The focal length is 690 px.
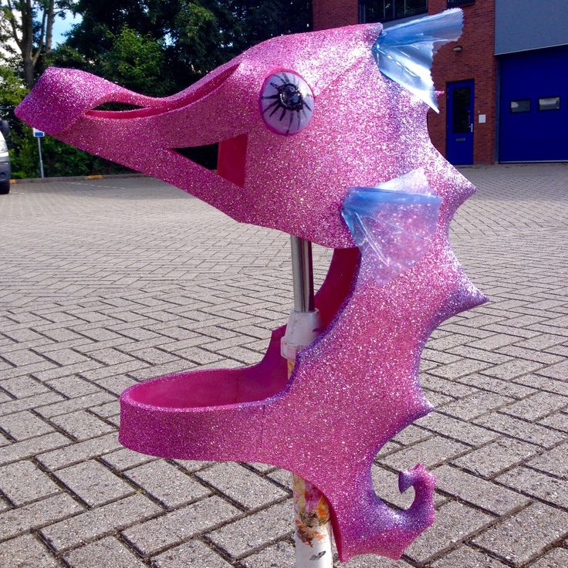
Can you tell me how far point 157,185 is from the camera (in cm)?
2061

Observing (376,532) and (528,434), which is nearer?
(376,532)

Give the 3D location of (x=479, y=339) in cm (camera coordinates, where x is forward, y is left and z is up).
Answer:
(423, -120, -34)

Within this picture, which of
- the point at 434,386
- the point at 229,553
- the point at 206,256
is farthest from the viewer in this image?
the point at 206,256

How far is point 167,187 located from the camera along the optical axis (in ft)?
66.2

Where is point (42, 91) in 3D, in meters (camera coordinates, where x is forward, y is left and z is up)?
(1.28, 0.45, 0.36)

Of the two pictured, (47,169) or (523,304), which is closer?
(523,304)

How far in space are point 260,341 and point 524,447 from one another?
1923 mm

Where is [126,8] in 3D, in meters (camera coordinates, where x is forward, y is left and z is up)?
(24.70, 5.61, 9.83)

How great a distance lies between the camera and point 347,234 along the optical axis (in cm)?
137

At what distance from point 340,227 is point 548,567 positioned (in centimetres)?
131

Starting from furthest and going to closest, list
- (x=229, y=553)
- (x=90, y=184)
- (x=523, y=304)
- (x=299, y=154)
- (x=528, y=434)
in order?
(x=90, y=184)
(x=523, y=304)
(x=528, y=434)
(x=229, y=553)
(x=299, y=154)

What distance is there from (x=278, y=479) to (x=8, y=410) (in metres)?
1.51

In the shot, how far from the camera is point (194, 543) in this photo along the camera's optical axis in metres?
2.20

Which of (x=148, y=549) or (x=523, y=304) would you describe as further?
(x=523, y=304)

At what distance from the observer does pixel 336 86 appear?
1.38 meters

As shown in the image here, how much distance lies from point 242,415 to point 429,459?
157 centimetres

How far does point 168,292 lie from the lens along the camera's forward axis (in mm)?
5945

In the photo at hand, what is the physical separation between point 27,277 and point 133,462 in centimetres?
457

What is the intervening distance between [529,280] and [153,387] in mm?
4878

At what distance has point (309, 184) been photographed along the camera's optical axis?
1339 millimetres

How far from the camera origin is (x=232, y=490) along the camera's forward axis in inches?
99.3

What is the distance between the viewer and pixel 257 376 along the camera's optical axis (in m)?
1.68
